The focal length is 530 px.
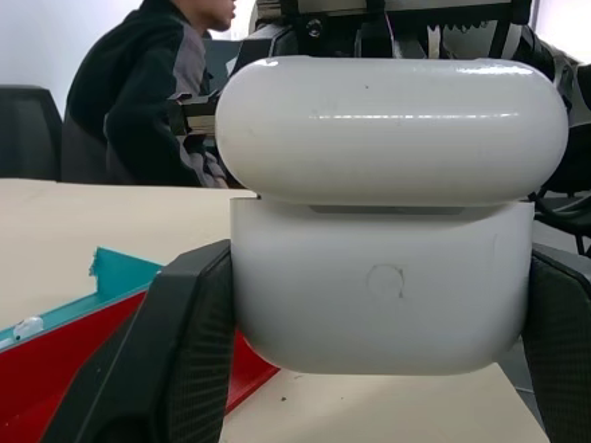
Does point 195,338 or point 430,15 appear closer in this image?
point 195,338

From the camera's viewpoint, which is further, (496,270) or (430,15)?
(430,15)

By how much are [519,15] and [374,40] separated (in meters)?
0.043

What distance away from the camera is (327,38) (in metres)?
0.162

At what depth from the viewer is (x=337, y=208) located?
0.282ft

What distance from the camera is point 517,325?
0.085 m

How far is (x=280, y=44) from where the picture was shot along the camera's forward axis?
16.4 centimetres

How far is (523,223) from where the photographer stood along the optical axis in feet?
0.274

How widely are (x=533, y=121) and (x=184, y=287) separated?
5.6 centimetres

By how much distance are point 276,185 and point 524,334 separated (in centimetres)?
5.0

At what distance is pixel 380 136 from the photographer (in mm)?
76

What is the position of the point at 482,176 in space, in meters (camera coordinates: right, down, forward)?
(0.027, -0.007, 0.076)

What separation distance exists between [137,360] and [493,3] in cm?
13.7

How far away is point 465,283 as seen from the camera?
8.2 cm

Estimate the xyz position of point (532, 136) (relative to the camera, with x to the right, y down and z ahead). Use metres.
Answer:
(0.035, -0.012, 0.075)

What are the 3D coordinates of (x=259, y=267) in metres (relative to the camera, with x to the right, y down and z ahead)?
(-0.006, 0.008, 0.088)

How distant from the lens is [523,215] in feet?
0.273

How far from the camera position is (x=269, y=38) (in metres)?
0.166

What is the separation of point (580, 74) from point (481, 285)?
276 mm

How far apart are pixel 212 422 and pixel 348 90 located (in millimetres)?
53
